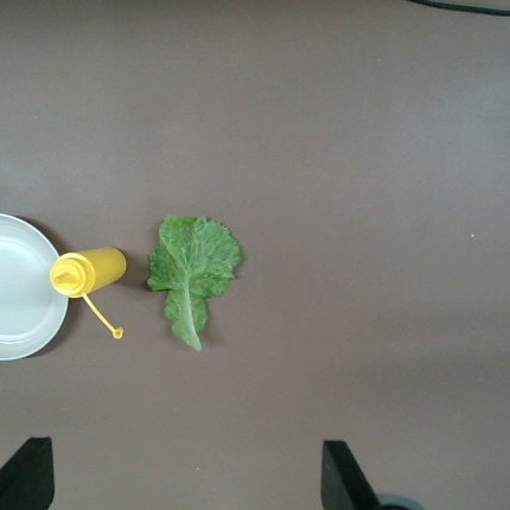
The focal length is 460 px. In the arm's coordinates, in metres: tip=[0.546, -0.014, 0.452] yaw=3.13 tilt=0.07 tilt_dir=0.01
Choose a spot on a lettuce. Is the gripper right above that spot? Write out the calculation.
Lettuce: at (193, 272)
Spot straight below the gripper: (234, 289)
Error right in the image: about -0.051 m
Error up in the image: about 0.024 m
Image right, in the arm's axes = (cos(yaw), sin(yaw)) = (cos(3.13), sin(3.13)) = (-1.000, 0.012)
Image up, in the arm's axes = (-sin(yaw), cos(yaw)) = (-0.012, -1.000)
Move = error right * image right + error up * image up = -0.051 * (-1.000, 0.012) + 0.024 * (-0.012, -1.000) = (0.051, -0.025) m
New position = tip + move = (0.546, -0.014) + (0.051, -0.025) = (0.597, -0.039) m
Distance to move = sqrt(0.051^2 + (-0.025)^2) = 0.057 m
Lined up (within 0.02 m)? 0.057 >= 0.02, so no
